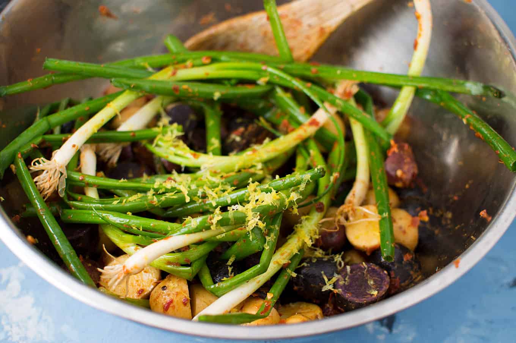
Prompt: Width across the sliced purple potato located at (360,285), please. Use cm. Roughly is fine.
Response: Best guess: 4 cm.

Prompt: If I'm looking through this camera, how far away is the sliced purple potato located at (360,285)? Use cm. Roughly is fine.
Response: Maybe 41 cm.

